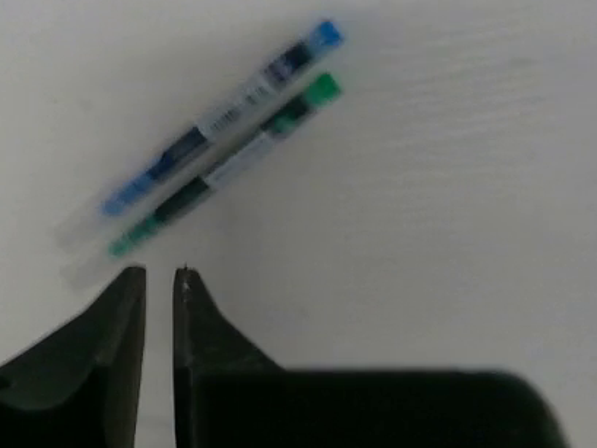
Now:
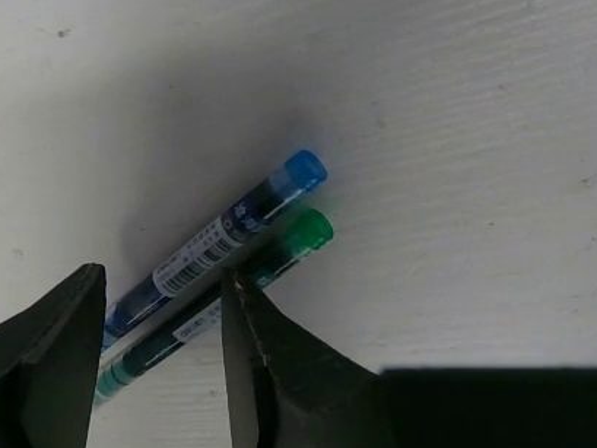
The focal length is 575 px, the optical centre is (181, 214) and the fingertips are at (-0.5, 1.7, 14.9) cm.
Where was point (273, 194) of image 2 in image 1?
[304, 52]
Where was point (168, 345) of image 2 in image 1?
[199, 194]
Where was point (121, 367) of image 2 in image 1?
[154, 216]
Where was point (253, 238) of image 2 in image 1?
[285, 89]
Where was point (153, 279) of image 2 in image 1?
[200, 124]
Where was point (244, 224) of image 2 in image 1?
[280, 74]
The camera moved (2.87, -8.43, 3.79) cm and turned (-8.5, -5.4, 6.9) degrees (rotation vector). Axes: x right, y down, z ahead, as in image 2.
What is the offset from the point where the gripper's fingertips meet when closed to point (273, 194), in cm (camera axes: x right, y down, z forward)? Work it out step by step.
Same point in image 1: (304, 52)
Lens distortion: small
With the camera's turn undone = (304, 52) rotated by (8.5, 5.4, -6.9) degrees = (343, -69)
Parallax in y = -69 - 194 = -263 px
Pixels from centre = -69 - 214 = -283 px
Depth = (focal length * move down - pixels from centre * move ahead) / parallax = (575 * (-8.43) - (-283) * 3.79) / (-263) = (-4847.25 - (-1072.57)) / (-263) = -3774.68 / (-263) = 14.4 cm
Right of the camera = (x - centre x) * depth / focal length = (273 - 181) * 14.4 / 575 = 2.3 cm
Down from the camera = (y - centre y) * depth / focal length = (194 - 214) * 14.4 / 575 = -0.5 cm
Offset = (right, down, depth) - fingertips = (2.3, -0.5, 14.4) - (-0.5, 1.7, 14.9) = (2.8, -2.2, -0.5) cm
Would the fingertips close on that exact spot? maybe
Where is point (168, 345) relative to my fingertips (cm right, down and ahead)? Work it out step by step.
Same point in image 1: (199, 194)
Lens distortion: small
With the camera's turn undone = (199, 194) rotated by (8.5, 5.4, -6.9) degrees = (246, 102)
Parallax in y = 102 - 345 = -243 px
Pixels from centre = 102 - 214 = -112 px
Depth = (focal length * move down - pixels from centre * move ahead) / parallax = (575 * (-8.43) - (-112) * 3.79) / (-243) = (-4847.25 - (-424.48)) / (-243) = -4422.77 / (-243) = 18.2 cm
Right of the camera = (x - centre x) * depth / focal length = (168 - 181) * 18.2 / 575 = -0.4 cm
Down from the camera = (y - centre y) * depth / focal length = (345 - 214) * 18.2 / 575 = 4.1 cm
Offset = (right, down, depth) - fingertips = (-0.4, 4.1, 18.2) - (-0.5, 1.7, 14.9) = (0.1, 2.4, 3.3) cm
Would the fingertips close on that exact spot? no
